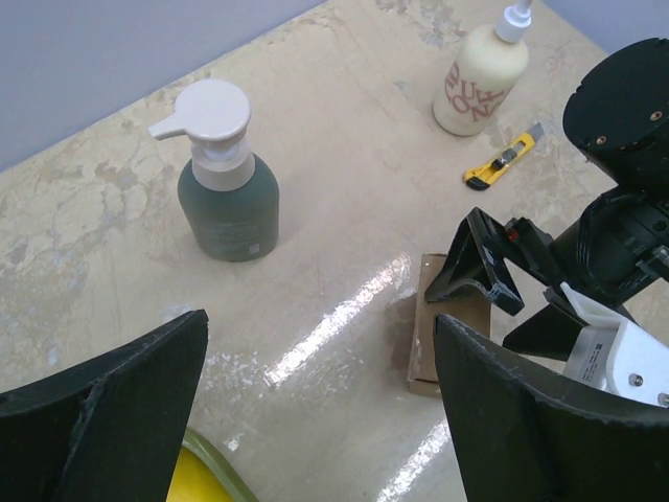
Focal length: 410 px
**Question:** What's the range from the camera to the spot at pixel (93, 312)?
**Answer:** 16 inches

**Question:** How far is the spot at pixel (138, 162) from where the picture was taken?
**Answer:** 18 inches

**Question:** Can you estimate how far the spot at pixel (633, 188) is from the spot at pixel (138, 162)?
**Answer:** 18 inches

